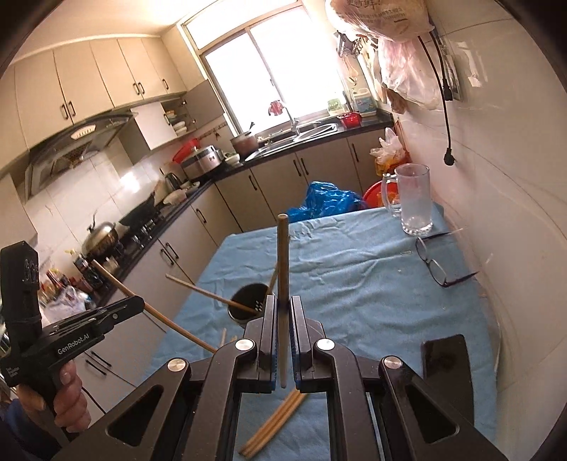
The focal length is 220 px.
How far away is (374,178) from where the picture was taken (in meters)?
1.360

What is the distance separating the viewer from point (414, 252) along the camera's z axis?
0.401 metres

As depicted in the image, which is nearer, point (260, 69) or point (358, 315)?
point (358, 315)

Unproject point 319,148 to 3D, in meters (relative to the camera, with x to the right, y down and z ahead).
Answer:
(0.268, -0.646, 1.334)

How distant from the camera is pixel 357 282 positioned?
1.352 feet

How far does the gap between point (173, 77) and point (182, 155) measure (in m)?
0.863

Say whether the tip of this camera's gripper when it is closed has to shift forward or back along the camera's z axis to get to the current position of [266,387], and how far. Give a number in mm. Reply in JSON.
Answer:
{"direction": "back", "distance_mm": 64}

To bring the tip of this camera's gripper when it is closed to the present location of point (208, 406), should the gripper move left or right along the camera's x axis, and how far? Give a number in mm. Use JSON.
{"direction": "left", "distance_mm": 22}

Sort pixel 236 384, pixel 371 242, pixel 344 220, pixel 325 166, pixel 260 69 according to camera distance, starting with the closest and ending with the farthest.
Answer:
pixel 236 384 → pixel 371 242 → pixel 344 220 → pixel 325 166 → pixel 260 69

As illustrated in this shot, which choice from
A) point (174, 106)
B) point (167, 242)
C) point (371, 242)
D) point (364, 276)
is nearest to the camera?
point (364, 276)

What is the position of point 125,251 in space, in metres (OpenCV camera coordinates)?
(-0.948, 0.040, 1.101)

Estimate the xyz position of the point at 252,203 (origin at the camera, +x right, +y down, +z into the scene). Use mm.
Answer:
(-218, -341, 1741)

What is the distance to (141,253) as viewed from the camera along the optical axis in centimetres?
102.1

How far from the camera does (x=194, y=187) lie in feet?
5.011

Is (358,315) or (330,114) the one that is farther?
(330,114)

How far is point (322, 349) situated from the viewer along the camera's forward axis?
0.250ft

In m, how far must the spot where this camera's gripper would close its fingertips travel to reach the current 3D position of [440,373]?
0.276

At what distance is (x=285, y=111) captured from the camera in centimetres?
171.0

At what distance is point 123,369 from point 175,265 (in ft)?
2.339

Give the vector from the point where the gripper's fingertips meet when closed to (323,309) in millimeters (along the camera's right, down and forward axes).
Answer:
(81, 85, 268)

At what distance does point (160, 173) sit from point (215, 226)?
0.833m

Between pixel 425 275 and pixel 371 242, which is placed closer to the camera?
pixel 425 275

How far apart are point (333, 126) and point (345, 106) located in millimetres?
338

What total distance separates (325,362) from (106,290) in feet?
3.845

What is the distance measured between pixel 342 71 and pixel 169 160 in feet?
5.899

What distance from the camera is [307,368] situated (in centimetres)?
7.1

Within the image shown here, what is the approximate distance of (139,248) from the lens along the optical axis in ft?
3.394
